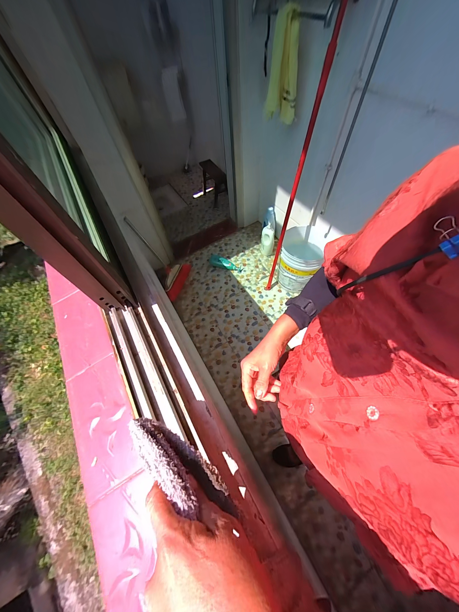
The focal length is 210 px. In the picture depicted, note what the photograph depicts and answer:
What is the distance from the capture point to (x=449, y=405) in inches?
5.88

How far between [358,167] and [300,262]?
0.54 meters

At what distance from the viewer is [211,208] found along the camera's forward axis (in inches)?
87.00

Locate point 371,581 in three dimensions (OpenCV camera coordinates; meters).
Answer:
(0.592, 1.151, 0.880)

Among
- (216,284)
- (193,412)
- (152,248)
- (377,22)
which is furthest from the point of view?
(216,284)

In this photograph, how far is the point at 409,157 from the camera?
975 millimetres

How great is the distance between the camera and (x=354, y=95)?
90.0cm

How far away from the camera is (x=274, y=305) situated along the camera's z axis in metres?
1.56

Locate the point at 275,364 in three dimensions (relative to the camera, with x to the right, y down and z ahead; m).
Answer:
(0.085, 0.109, 0.394)

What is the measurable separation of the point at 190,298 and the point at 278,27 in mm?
1457

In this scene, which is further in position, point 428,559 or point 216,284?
point 216,284

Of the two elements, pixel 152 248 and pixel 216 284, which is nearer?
pixel 152 248

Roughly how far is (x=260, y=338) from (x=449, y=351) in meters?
1.32

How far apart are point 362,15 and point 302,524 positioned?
2.01 meters

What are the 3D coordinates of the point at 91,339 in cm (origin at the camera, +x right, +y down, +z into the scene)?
(-27.8, 6.7, 42.5)

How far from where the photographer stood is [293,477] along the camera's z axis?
104.1 centimetres

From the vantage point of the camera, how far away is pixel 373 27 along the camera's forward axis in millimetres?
742

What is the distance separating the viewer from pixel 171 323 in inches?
58.38

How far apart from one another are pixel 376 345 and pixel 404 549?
0.17m

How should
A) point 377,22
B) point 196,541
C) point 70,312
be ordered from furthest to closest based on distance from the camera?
point 377,22 > point 70,312 > point 196,541

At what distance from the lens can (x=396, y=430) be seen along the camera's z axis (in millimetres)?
169

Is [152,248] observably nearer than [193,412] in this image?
No

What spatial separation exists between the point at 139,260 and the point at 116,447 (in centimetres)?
140.2
